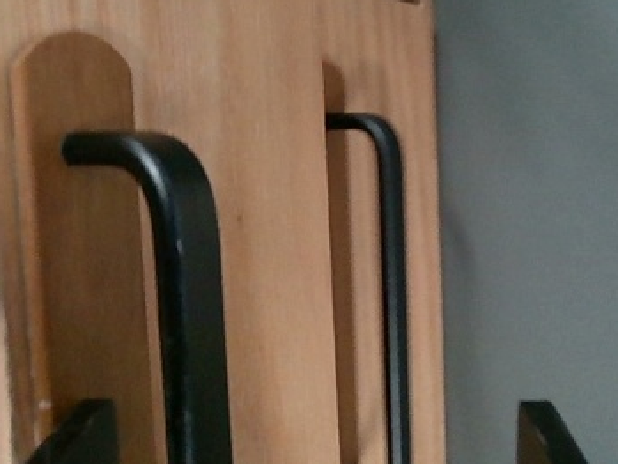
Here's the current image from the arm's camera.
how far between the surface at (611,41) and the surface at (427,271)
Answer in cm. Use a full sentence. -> As the crow flies, the surface at (611,41) to the surface at (427,271) is 15.0 cm.
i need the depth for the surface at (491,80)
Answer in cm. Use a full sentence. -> The distance from the camera to the surface at (491,80) is 36.0 cm.
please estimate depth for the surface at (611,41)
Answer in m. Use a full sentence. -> The distance between the lens and the surface at (611,41) is 0.324 m.
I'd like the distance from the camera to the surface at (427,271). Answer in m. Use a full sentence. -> From the lens, the surface at (427,271) is about 0.364 m away.
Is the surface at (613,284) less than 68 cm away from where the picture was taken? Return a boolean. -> true
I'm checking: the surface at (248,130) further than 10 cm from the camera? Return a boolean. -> true
